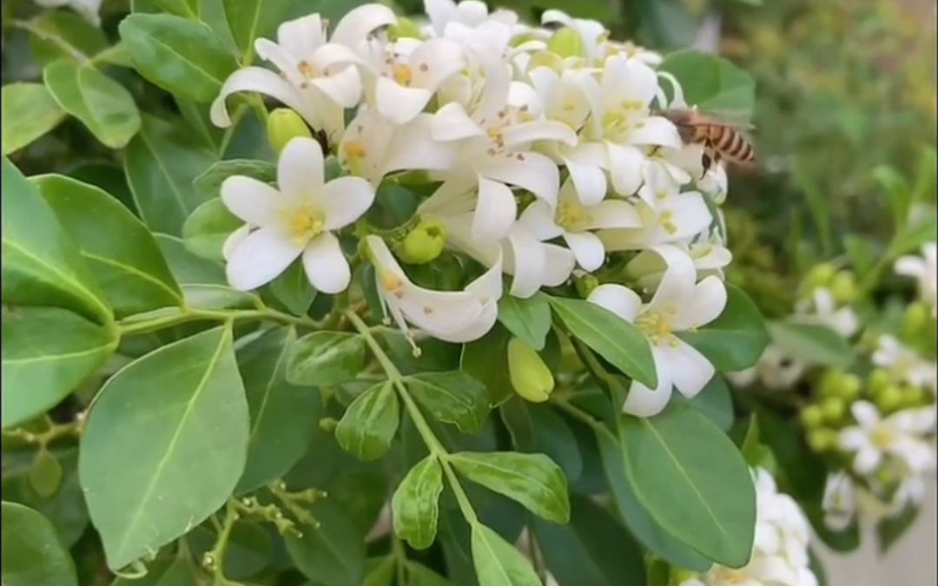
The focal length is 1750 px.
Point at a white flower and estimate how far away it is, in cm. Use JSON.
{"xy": [311, 68], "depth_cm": 20.7}
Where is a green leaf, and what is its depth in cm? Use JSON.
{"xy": [163, 445], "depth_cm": 19.6}
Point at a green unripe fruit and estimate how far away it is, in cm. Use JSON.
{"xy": [528, 372], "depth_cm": 21.9}
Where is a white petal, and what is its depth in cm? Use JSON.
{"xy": [260, 259], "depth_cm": 20.3}
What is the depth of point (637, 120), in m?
0.221
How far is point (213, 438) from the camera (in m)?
0.198
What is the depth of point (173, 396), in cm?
20.2
